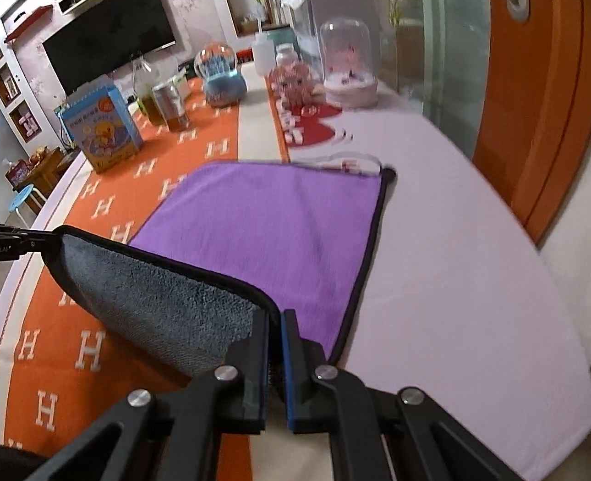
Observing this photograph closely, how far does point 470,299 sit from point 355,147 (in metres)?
0.267

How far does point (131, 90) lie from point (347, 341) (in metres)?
2.529

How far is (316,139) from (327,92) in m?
0.143

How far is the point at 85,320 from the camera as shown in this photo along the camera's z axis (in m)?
0.261

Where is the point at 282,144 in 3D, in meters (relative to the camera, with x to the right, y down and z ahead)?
(-0.018, -0.151, 0.424)

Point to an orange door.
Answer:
(547, 65)

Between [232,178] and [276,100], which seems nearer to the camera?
[232,178]

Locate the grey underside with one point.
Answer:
(162,295)

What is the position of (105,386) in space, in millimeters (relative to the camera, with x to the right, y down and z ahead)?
(-189, 149, 207)

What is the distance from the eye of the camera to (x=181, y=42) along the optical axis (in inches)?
64.90

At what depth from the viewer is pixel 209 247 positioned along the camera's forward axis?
0.298 metres

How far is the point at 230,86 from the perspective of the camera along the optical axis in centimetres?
55.1

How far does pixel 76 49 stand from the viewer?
1.330 meters

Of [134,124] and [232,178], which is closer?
[232,178]

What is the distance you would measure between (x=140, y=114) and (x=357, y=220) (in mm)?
785

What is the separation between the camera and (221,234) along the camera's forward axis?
0.308m

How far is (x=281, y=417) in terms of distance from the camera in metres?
0.183

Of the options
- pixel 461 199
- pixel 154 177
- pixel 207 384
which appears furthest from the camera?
pixel 154 177

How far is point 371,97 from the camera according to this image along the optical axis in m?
0.471
